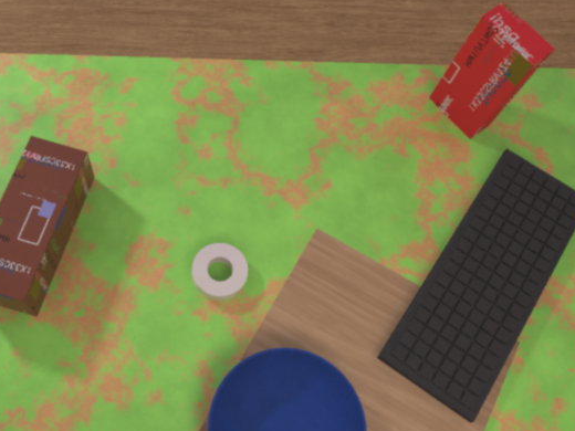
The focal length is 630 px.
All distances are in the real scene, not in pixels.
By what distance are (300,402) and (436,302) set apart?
0.21 meters

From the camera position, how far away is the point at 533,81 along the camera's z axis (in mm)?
987

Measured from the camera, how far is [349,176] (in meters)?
0.88

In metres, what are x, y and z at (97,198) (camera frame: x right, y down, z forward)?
(-0.246, -0.022, 0.807)

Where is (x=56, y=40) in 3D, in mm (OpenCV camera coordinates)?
(-631, -480, 1700)

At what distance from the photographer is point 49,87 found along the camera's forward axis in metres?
0.86

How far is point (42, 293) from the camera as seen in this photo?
73.1 centimetres

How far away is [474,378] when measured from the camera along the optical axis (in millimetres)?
775

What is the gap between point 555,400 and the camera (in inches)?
31.41

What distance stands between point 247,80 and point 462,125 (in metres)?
0.31

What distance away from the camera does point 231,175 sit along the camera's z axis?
850 mm

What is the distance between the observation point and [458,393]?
764mm

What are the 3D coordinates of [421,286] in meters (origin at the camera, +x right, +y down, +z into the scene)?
(0.168, 0.090, 0.816)

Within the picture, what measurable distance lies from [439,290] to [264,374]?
24.6cm

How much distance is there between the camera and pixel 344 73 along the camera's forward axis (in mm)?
942
